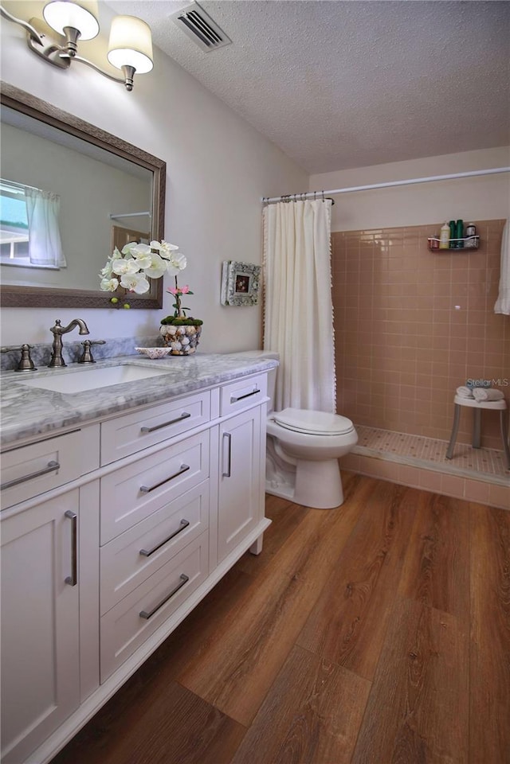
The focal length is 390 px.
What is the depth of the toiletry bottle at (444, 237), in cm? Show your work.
Opposite edges: (445, 223), (444, 249)
True span ≈ 19.3 cm
Apparent span = √((445 − 444)² + (249 − 223)²) = 26 px
Depth = focal length × true span / apparent span = 390 × 19.3 / 26 = 289.5 cm
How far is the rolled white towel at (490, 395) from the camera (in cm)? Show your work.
Opposite edges: (472, 395), (504, 395)
True span ≈ 21.7 cm
Apparent span = 504 − 472 = 32 px
Depth = focal length × true span / apparent span = 390 × 21.7 / 32 = 264.5 cm
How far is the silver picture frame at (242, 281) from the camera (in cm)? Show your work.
Opposite edges: (240, 262), (240, 307)
True span ≈ 28.2 cm
Apparent span = 307 − 262 = 45 px
Depth = focal length × true span / apparent span = 390 × 28.2 / 45 = 244.4 cm
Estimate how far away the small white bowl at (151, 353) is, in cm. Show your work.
Opposite edges: (135, 350), (171, 350)
True span ≈ 15.2 cm
Apparent span = 171 − 135 = 36 px
Depth = focal length × true span / apparent span = 390 × 15.2 / 36 = 164.7 cm
